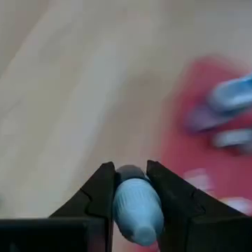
- From where this photo was taken, how far away is the small pale bottle at x=134, y=204?
- The small pale bottle at x=134, y=204 sits about 0.070 m away.
- Estimate depth: point x=216, y=117.
- It's roughly 0.279 m from the lens.
- How much farther from the viewer is point x=226, y=94 than point x=134, y=198?
- Point x=226, y=94 is farther by 0.189 m.
- What depth does the camera see point x=101, y=100 at?
- About 0.298 m from the camera.
- Find the distance between point x=229, y=68 and the camera.
- Somewhere near 0.354 m.
- Point x=138, y=79 — depth?
- Around 0.318 m.
- how far away is point x=101, y=100 from the small pale bottle at x=134, y=204
- That's roughly 0.237 m.
- How far away from the viewer does point x=211, y=134 sit?
- It's 0.313 m away.
